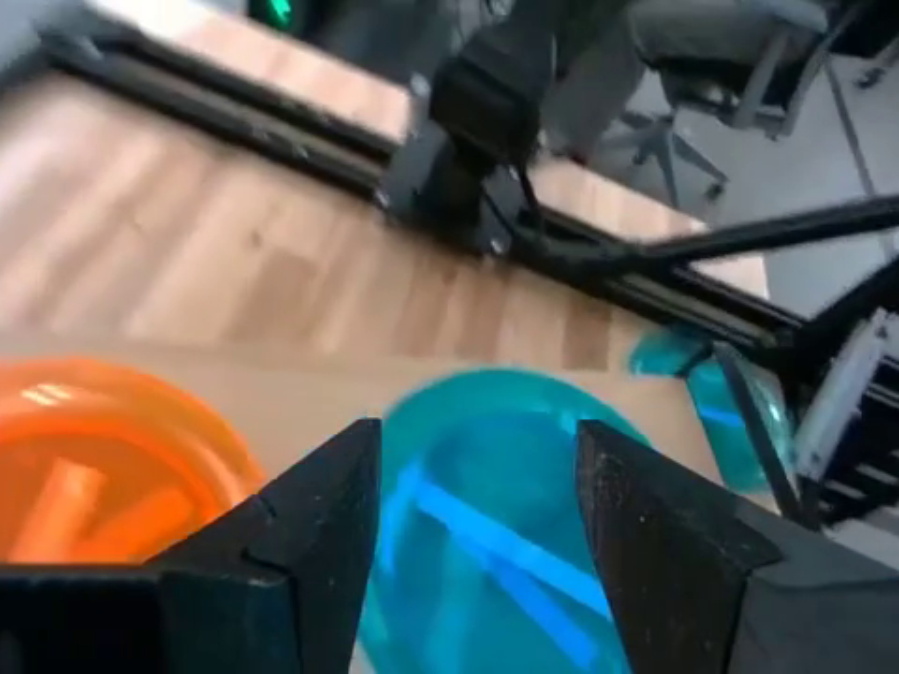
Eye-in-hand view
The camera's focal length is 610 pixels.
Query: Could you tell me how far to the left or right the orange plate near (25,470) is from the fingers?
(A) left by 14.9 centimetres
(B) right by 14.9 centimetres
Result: A
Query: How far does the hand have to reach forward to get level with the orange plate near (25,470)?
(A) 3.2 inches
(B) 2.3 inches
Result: A
